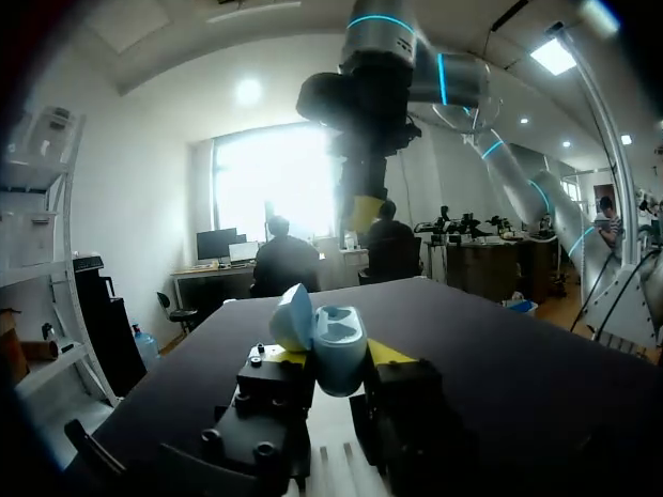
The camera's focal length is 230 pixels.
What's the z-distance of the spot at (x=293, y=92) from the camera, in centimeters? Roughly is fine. 204 centimeters.
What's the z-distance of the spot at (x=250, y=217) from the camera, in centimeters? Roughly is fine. 278 centimeters.
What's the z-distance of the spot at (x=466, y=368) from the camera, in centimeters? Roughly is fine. 21 centimeters.
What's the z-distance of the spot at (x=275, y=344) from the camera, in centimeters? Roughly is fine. 36 centimeters.
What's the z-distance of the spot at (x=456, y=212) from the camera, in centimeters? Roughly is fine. 271 centimeters.
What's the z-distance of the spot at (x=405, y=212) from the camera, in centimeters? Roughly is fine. 302 centimeters.
